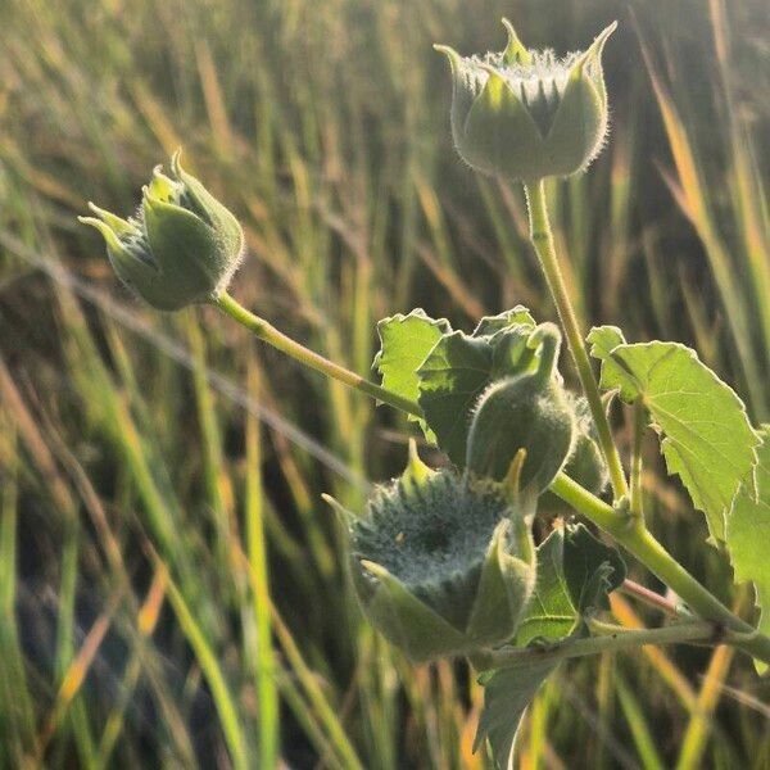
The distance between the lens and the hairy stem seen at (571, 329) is 18.5 cm.
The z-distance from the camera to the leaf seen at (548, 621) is 20.3 cm.
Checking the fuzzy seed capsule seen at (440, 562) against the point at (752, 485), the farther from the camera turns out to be the point at (752, 485).
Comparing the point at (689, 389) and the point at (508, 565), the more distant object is the point at (689, 389).
